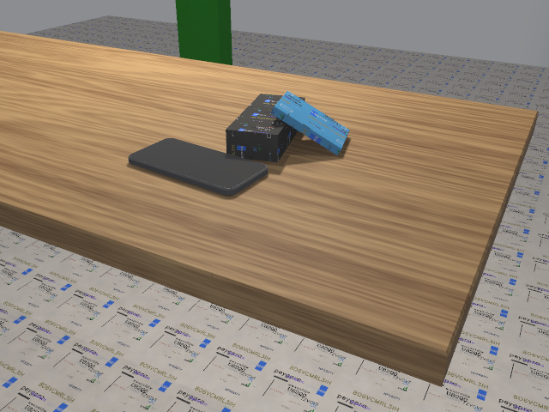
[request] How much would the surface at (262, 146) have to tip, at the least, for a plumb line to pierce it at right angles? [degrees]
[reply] 90°
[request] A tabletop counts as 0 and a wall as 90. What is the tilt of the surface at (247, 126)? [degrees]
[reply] 0°
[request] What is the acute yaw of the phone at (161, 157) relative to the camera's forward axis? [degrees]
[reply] 56°
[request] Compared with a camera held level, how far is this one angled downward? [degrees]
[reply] 29°
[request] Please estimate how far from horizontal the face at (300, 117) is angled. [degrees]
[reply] 28°
